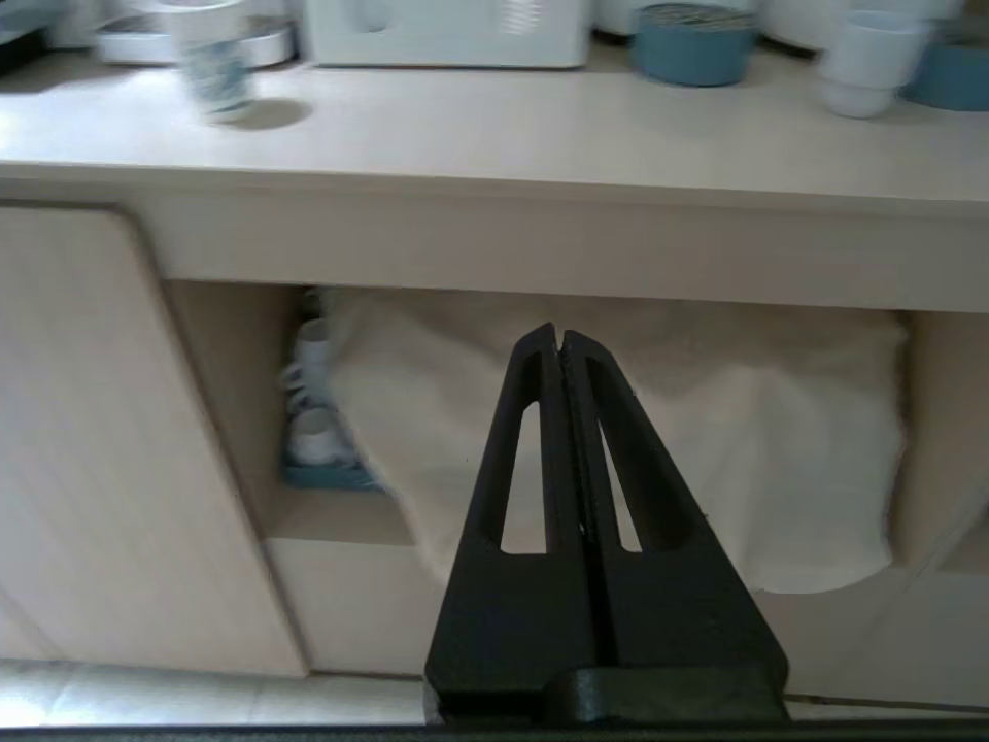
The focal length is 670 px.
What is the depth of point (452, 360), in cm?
80.9
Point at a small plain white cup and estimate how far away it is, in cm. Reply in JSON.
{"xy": [874, 55], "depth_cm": 55.8}
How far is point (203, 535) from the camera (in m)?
0.800
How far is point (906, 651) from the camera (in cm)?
94.2
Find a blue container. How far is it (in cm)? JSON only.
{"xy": [694, 39], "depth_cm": 62.7}
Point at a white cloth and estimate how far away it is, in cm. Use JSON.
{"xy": [763, 382], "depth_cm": 75.7}
